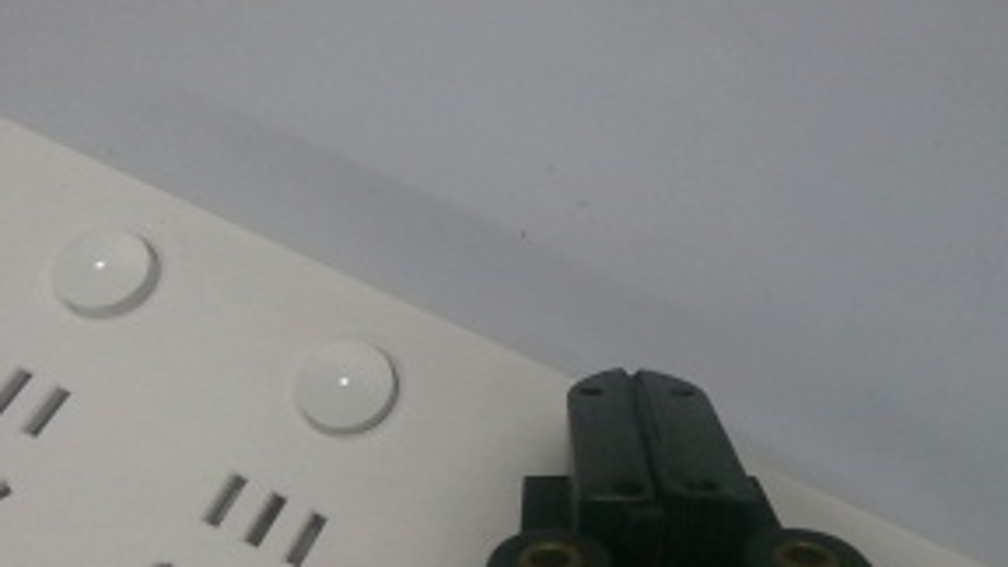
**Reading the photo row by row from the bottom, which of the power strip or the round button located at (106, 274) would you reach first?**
The power strip.

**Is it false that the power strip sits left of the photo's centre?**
No.

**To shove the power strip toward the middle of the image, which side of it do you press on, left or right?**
Left.

